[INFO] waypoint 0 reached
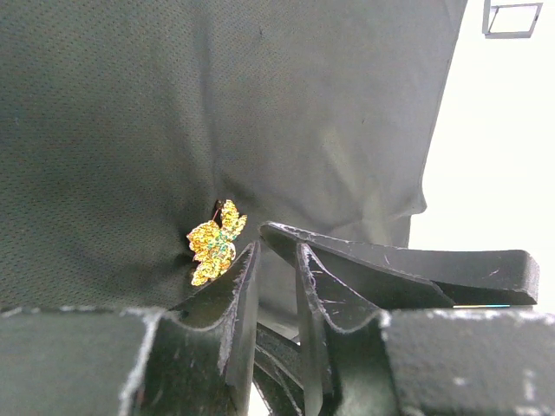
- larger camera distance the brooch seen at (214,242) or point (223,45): The brooch seen at (214,242).
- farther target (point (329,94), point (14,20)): Point (329,94).
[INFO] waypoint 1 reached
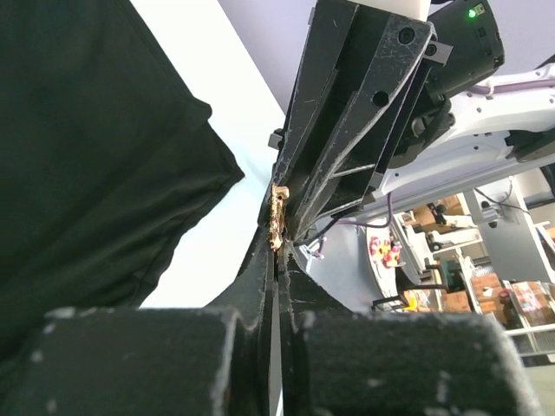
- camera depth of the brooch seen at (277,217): 14.2 cm.
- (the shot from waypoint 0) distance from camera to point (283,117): 19.0 cm.
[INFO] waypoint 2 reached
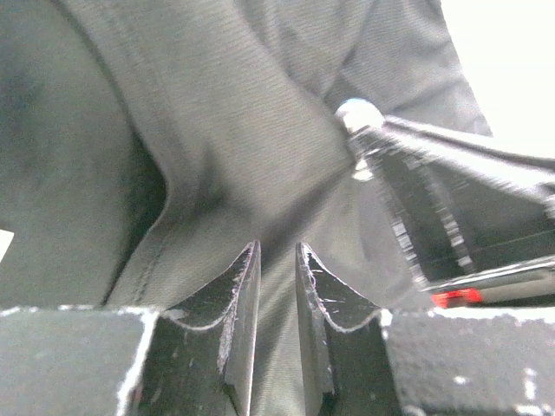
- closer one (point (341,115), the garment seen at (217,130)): The garment seen at (217,130).
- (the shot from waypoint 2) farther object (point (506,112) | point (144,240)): Point (506,112).
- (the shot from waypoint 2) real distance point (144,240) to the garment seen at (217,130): 5.4 cm.
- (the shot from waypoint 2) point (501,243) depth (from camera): 14.2 cm.
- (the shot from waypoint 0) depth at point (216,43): 14.0 cm.
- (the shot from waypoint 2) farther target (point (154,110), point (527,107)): Point (527,107).
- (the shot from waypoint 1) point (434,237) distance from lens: 146.8 cm.
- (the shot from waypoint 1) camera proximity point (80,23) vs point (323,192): Point (323,192).
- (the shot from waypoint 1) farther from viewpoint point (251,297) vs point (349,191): Point (349,191).
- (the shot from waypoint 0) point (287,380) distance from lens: 15.4 cm.
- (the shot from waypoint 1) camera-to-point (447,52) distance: 18.1 cm.
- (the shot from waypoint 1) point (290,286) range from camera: 9.6 cm.
